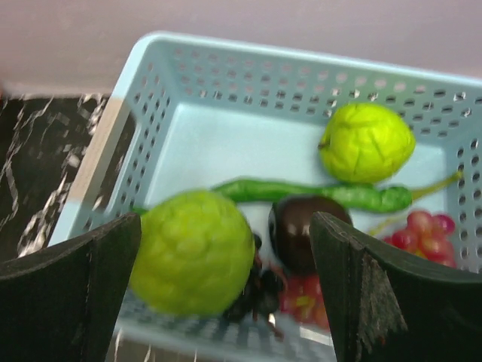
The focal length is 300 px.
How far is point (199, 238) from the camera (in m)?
0.148
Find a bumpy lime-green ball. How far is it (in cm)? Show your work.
Pixel: (193, 263)
Endpoints: (183, 314), (206, 190)
Apparent size = √((206 − 183)² + (314 − 190)²) = 126 px
Real size ≈ 6.7 cm
Depth = focal length × real size / apparent size = 300 × 6.7 / 126 = 16.0 cm
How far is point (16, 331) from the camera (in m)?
0.066
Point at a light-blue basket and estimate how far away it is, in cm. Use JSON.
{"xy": [223, 111], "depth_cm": 29.8}
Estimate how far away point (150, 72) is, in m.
0.237
